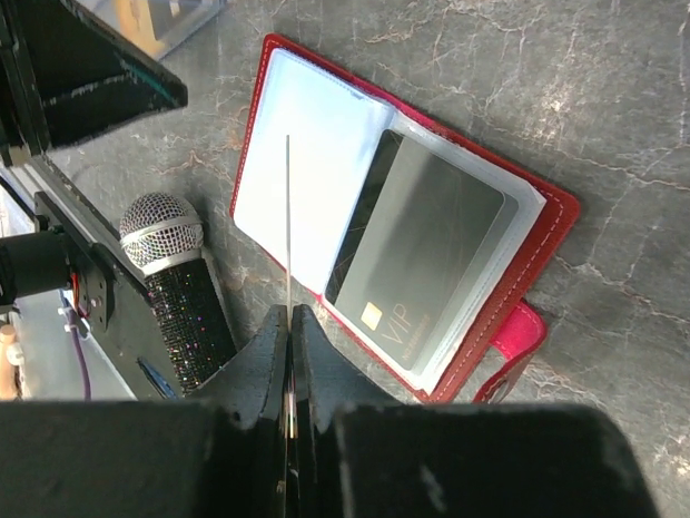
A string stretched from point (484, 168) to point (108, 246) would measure 375 millimeters.
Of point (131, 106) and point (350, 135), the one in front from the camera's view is point (350, 135).
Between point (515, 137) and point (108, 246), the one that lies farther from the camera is point (108, 246).
